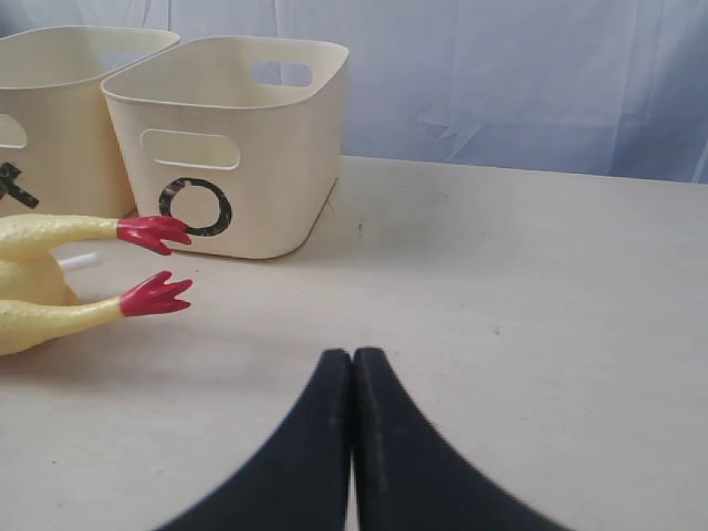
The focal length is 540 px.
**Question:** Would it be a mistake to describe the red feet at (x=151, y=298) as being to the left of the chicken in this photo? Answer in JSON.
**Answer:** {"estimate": "yes"}

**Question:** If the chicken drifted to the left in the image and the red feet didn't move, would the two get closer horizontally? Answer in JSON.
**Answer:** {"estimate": "no"}

